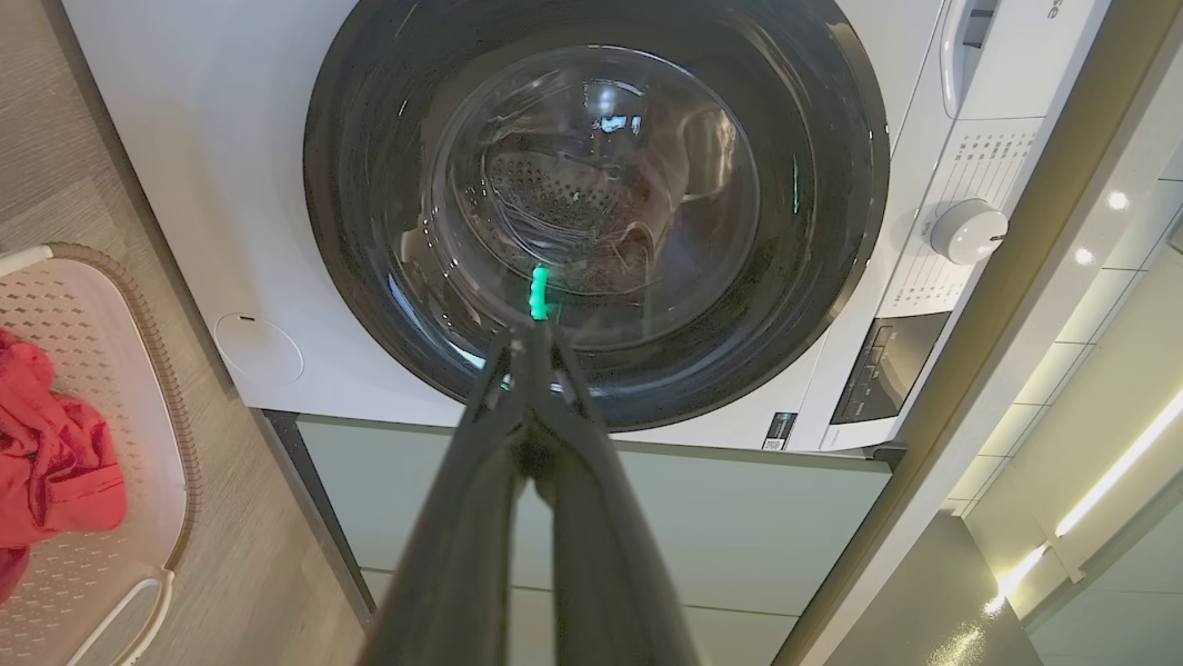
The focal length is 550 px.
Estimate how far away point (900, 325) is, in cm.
50.0
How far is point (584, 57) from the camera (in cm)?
42.3
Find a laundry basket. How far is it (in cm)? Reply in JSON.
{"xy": [64, 298], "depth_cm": 39.3}
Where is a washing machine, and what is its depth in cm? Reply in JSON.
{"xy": [682, 98], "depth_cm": 42.6}
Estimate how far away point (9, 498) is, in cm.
38.1
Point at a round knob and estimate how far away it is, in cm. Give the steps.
Location: (969, 231)
Edge pixels: (949, 259), (988, 204)
Size in pixels = √((988 - 949)² + (259 - 204)²) = 67 px
Actual size ≈ 5.1 cm
Depth = focal length × actual size / size in pixels = 550 × 5.1 / 67 = 41.9 cm
